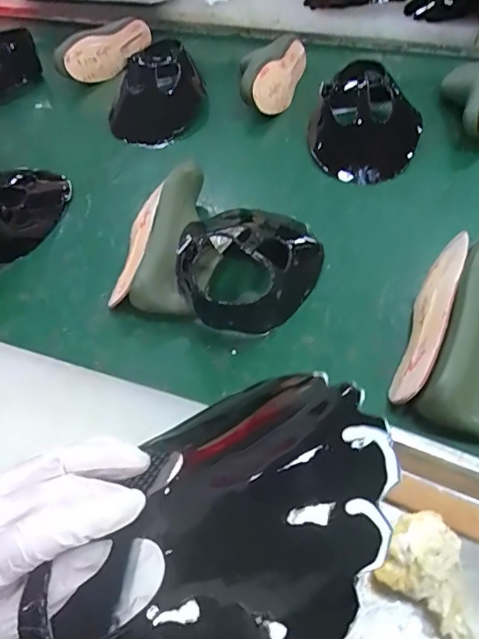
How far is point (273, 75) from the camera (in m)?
0.778
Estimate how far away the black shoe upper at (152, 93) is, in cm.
80.2
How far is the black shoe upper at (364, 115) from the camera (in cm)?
70.4
